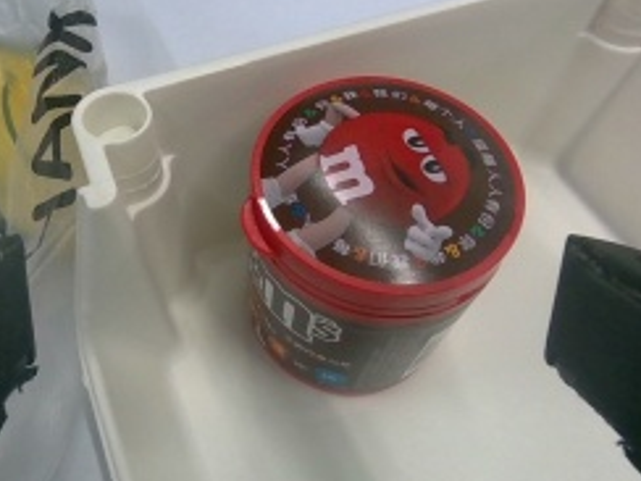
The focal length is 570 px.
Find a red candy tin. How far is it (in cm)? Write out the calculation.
Location: (382, 211)
Endpoints: (254, 156), (468, 299)
Apparent size = √((468 − 254)² + (299 − 156)²) = 257 px
Actual size ≈ 5.8 cm
Depth = focal length × actual size / apparent size = 570 × 5.8 / 257 = 12.9 cm
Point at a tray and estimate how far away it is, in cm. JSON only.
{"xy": [623, 64], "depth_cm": 19.2}
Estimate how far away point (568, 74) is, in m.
0.20
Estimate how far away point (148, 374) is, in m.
0.18
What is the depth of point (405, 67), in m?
0.17
